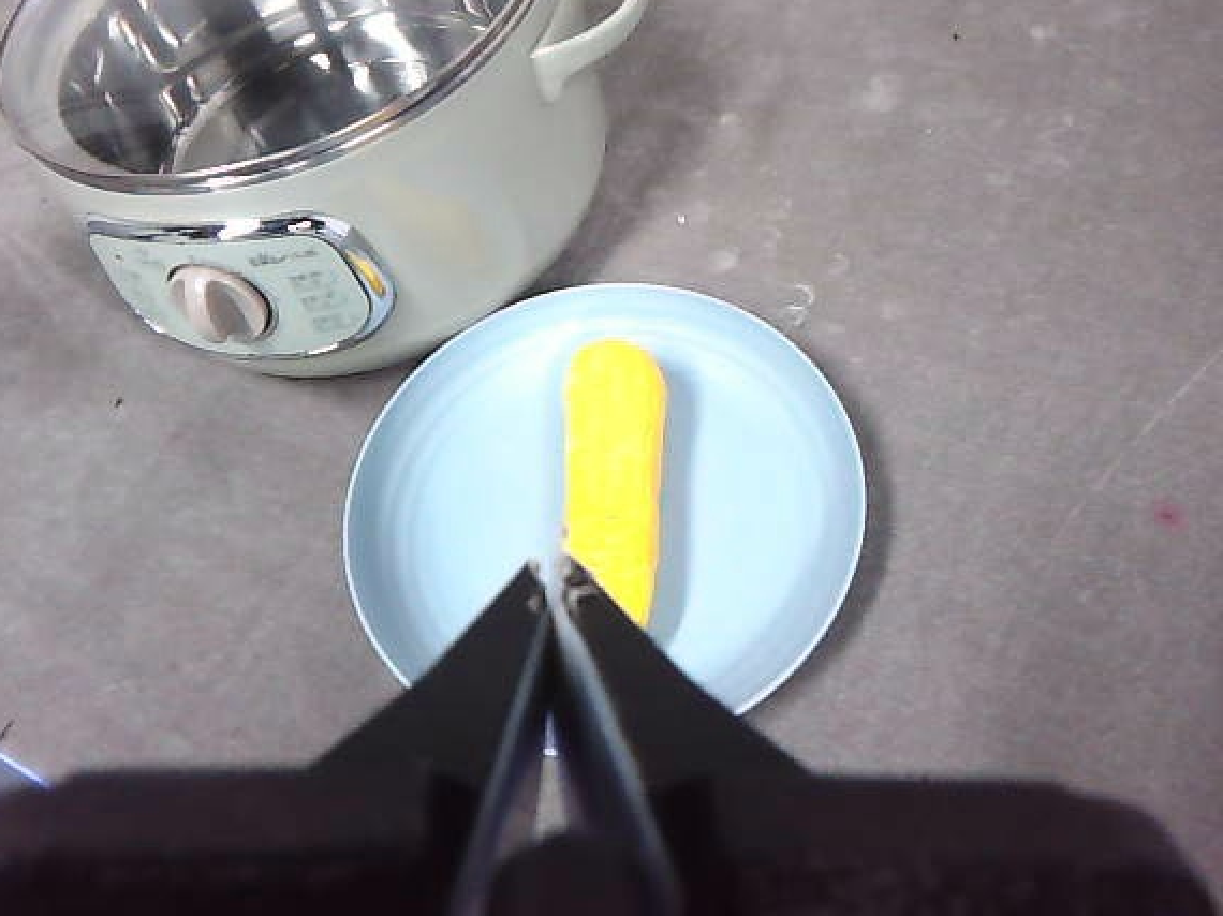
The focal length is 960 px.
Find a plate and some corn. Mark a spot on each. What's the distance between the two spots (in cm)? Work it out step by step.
Plate: at (453, 503), depth ~ 40.0 cm
Corn: at (614, 385), depth ~ 37.5 cm
Offset in the image plane ~ 8.1 cm
Depth offset = 40.0 - 37.5 = 2.5 cm
Total distance = sqrt(offset in the image plane**2 + depth offset**2) = sqrt(8.1**2 + 2.5**2) = 8.5 cm
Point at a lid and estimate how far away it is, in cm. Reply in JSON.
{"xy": [189, 52], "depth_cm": 48.0}
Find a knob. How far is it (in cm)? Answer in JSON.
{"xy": [219, 303], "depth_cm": 37.3}
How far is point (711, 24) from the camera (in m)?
0.541
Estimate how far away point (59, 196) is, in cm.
38.2
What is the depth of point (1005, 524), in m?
0.355
